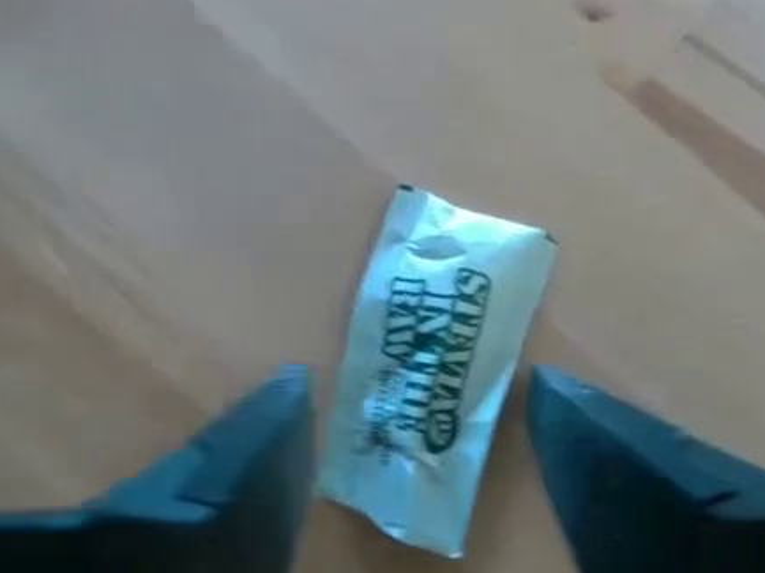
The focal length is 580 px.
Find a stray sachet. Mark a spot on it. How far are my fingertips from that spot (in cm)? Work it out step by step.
Where the fingertips would meet: pixel (427, 387), depth ≈ 10.9 cm
Stray sachet: pixel (460, 267), depth ≈ 9.1 cm
Forward = object depth − fingertip depth = 9.1 − 10.9 = -1.8 cm
Right of the fingertips ≈ 0.3 cm
Down from the fingertips ≈ -2.2 cm
Distance = √(forward² + right² + down²) = √((-1.8)² + 0.3² + (-2.2)²) = 2.9 cm
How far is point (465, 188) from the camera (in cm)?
9.4
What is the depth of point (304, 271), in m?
0.09
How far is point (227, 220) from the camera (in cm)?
9.4
